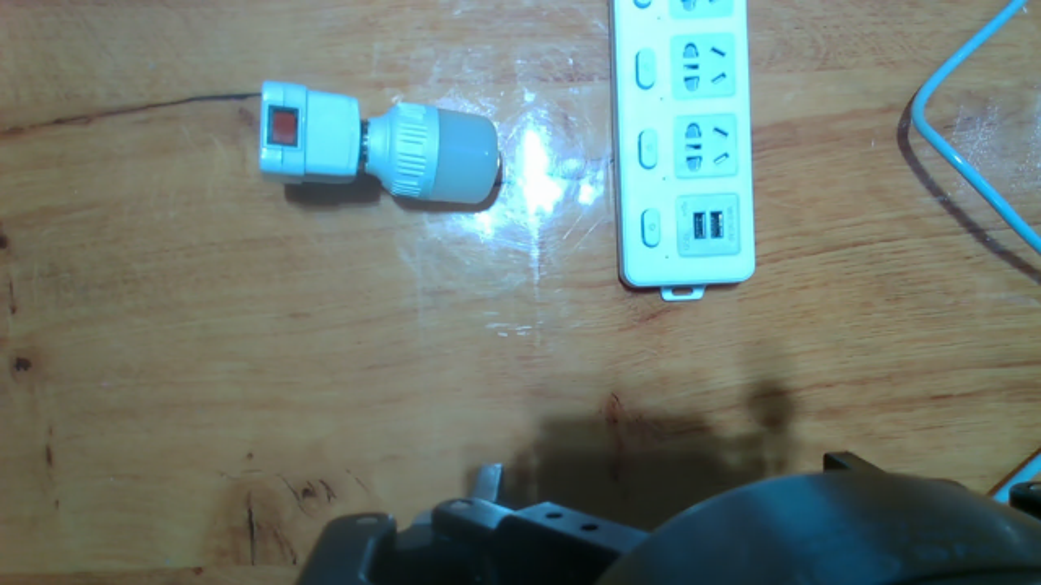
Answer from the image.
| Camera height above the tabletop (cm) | 42.5 |
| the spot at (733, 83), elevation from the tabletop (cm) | 3.2 |
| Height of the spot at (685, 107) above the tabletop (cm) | 3.2 |
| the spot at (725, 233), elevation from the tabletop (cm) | 3.3 |
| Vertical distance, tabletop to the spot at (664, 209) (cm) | 3.2 |
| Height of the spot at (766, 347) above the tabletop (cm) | 0.0 |
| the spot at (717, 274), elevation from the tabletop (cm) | 3.2 |
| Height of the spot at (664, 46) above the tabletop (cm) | 3.2 |
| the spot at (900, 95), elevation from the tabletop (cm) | 0.0 |
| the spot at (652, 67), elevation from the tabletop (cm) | 3.3 |
